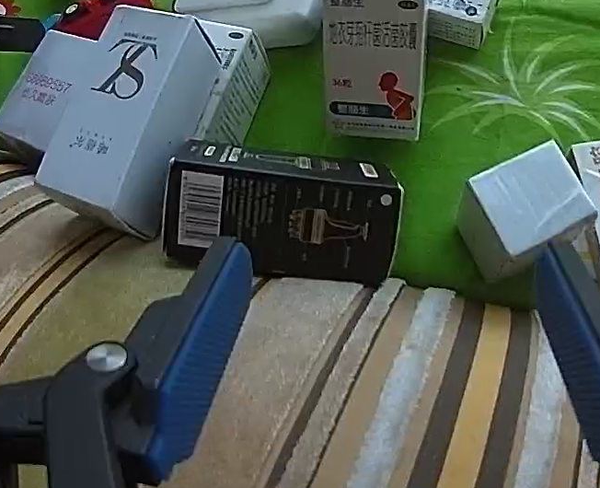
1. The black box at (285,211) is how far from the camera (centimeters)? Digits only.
20.1
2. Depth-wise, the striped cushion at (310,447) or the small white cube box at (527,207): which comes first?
striped cushion
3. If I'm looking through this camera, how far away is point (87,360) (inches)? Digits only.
3.4
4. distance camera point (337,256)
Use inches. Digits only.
8.2
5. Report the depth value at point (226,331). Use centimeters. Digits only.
11.1
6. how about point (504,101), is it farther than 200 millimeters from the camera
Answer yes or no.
yes
